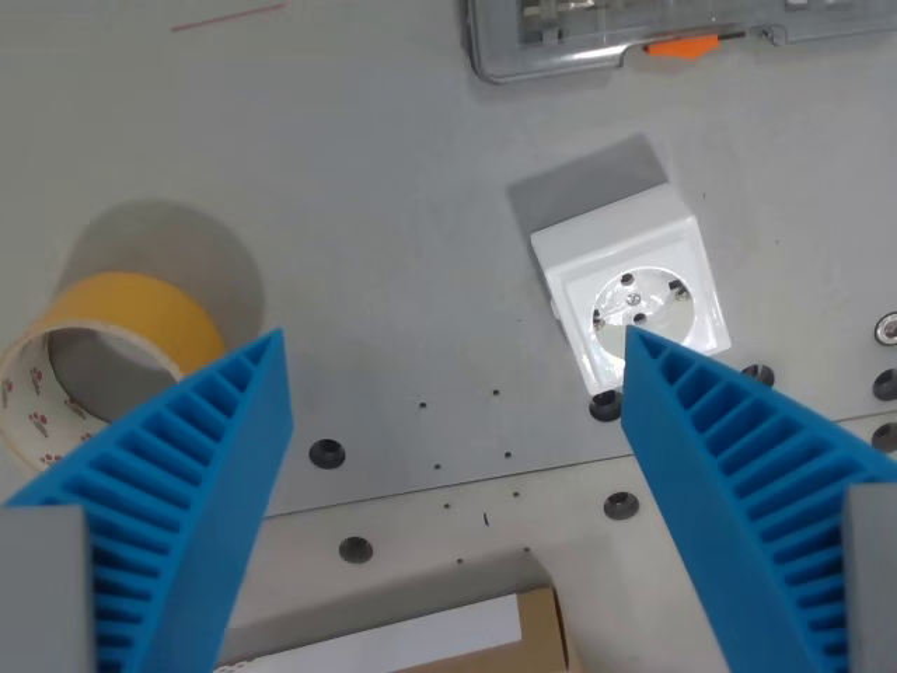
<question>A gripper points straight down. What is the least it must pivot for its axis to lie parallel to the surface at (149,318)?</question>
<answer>2 deg</answer>
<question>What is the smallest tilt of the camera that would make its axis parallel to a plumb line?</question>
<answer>25 deg</answer>
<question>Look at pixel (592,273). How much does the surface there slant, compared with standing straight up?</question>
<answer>80 deg</answer>
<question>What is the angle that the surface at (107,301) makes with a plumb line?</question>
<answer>0 deg</answer>
